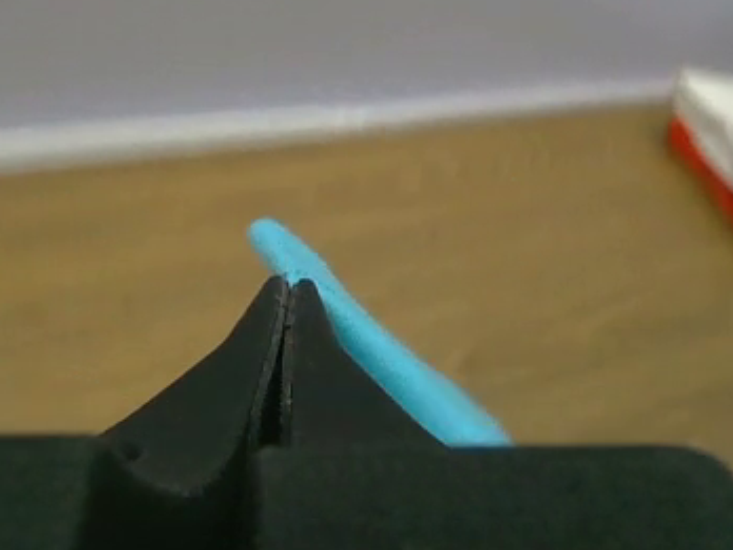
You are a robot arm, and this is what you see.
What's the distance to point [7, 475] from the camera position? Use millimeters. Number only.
33
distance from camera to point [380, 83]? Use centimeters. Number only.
69.9
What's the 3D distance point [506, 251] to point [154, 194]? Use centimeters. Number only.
26.2
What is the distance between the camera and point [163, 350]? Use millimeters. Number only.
502
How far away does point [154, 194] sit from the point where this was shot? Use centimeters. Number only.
58.4
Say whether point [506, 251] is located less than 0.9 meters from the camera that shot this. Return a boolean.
true
